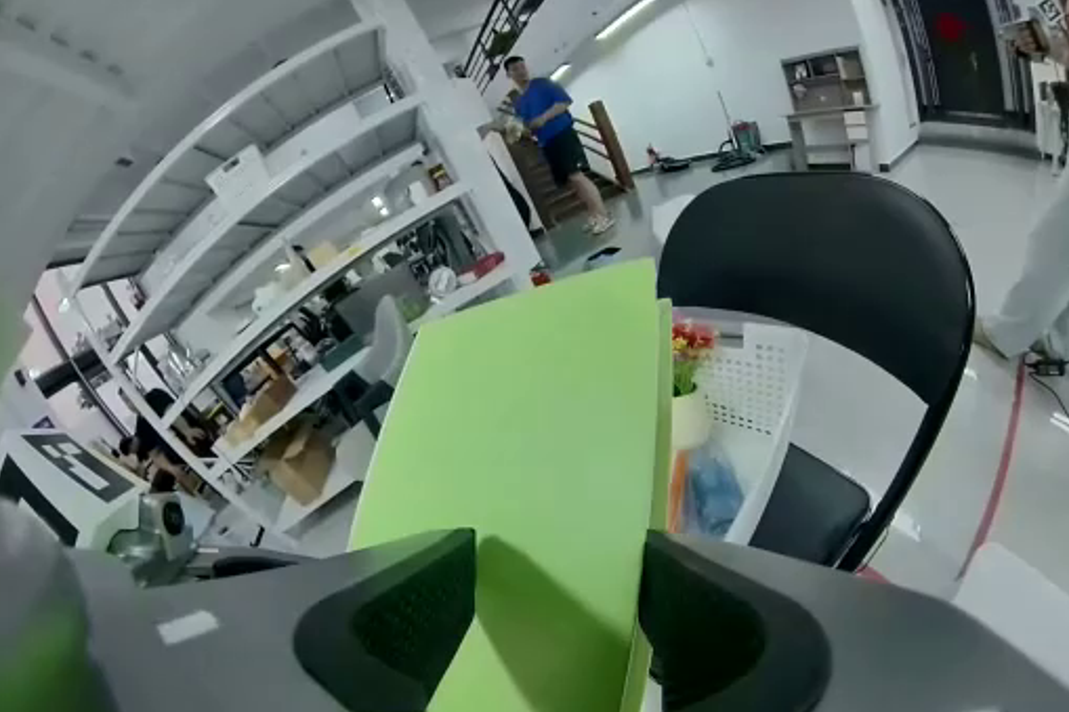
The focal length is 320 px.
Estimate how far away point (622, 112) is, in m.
4.217
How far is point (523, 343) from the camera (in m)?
0.126
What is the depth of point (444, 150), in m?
1.377
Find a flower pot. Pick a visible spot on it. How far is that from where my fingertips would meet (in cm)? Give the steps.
Where the fingertips would meet: at (535, 526), depth ≈ 10.7 cm
Flower pot: at (692, 423), depth ≈ 42.1 cm
Forward = object depth - fingertip depth = 42.1 - 10.7 = 31.4 cm
Right of the fingertips ≈ 19.8 cm
Down from the fingertips ≈ 1.2 cm
Distance = √(forward² + right² + down²) = √(31.4² + 19.8² + 1.2²) = 37.1 cm
